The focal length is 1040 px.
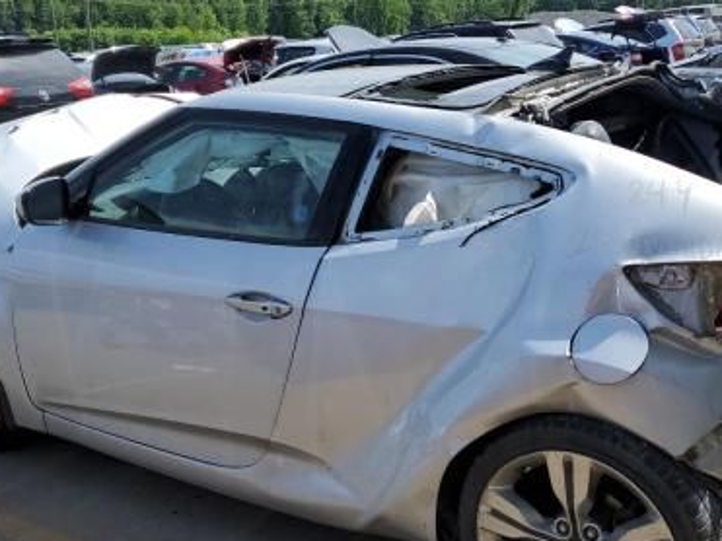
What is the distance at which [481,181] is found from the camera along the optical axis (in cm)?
316

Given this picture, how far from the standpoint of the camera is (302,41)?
2134 cm

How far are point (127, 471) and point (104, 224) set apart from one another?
1140 millimetres

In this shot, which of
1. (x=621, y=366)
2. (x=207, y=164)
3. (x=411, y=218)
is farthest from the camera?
(x=207, y=164)

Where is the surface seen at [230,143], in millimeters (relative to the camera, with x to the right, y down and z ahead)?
(-454, -444, 3720)

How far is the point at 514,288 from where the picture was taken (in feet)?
9.45

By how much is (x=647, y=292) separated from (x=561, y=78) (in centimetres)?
141

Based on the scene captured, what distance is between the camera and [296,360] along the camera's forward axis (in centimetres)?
325

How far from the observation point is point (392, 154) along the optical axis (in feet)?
10.8

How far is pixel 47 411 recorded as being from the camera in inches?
165

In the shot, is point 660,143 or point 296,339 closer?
point 296,339

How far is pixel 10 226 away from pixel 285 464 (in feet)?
5.47

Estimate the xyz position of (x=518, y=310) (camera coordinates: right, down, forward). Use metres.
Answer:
(0.43, 0.11, 2.86)

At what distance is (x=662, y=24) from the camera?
23.2m

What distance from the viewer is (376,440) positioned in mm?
3141

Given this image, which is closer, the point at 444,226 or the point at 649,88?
the point at 444,226

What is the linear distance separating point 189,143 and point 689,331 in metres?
1.91

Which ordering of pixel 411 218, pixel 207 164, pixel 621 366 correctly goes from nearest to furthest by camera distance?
1. pixel 621 366
2. pixel 411 218
3. pixel 207 164

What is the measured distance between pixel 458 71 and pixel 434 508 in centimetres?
195

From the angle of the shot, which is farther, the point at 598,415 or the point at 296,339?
the point at 296,339

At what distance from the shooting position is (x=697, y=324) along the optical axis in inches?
111

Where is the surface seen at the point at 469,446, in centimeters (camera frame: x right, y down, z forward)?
(32, 51, 299)

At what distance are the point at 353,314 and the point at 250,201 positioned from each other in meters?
0.67
